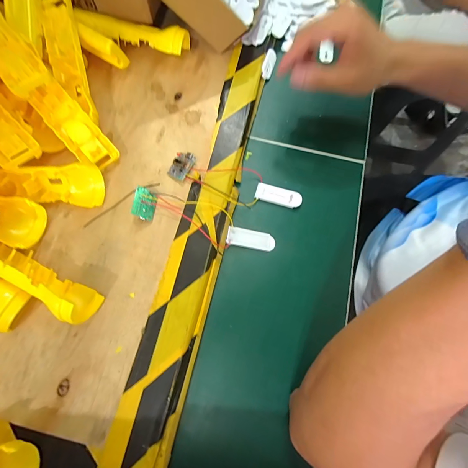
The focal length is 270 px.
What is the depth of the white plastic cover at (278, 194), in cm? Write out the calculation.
Endpoints: (256, 190), (302, 202)
Physical span: about 6.0 cm
Span in the image = sqrt((302 - 256)^2 + (202 - 190)^2) = 48 px
Depth = focal length * physical span / span in the image = 270 * 6.0 / 48 = 33.8 cm
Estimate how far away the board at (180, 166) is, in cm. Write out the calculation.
Endpoints: (190, 152), (174, 180)
Physical span: about 3.9 cm
Span in the image = sqrt((190 - 174)^2 + (180 - 152)^2) = 32 px
Depth = focal length * physical span / span in the image = 270 * 3.9 / 32 = 32.9 cm
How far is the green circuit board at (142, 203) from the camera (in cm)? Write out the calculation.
Endpoints: (147, 188), (141, 219)
Physical span: about 3.7 cm
Span in the image = sqrt((147 - 141)^2 + (219 - 188)^2) = 32 px
Depth = focal length * physical span / span in the image = 270 * 3.7 / 32 = 31.2 cm
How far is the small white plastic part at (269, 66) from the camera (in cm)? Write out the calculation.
Endpoints: (273, 49), (263, 79)
Physical span: about 4.7 cm
Span in the image = sqrt((273 - 263)^2 + (79 - 49)^2) = 32 px
Depth = focal length * physical span / span in the image = 270 * 4.7 / 32 = 39.7 cm
